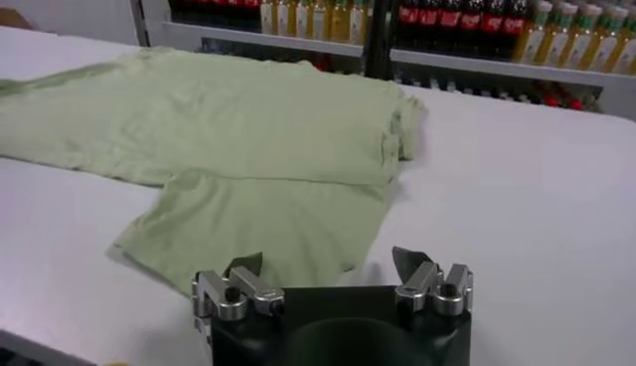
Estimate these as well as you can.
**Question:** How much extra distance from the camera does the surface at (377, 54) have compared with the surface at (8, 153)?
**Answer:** Relative to the surface at (8, 153), the surface at (377, 54) is further back by 84.2 centimeters.

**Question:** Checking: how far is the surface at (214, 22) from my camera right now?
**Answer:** The camera sees the surface at (214, 22) at a depth of 136.5 centimeters.

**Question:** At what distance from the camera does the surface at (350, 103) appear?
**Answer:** The surface at (350, 103) lies at roughly 50.8 centimeters from the camera.

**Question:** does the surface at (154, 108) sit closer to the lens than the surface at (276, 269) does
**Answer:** Nope

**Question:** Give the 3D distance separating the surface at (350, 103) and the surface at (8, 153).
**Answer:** The estimated distance from the surface at (8, 153) to the surface at (350, 103) is 42.0 centimeters.

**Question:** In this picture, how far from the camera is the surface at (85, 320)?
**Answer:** The depth of the surface at (85, 320) is 20.5 centimeters.

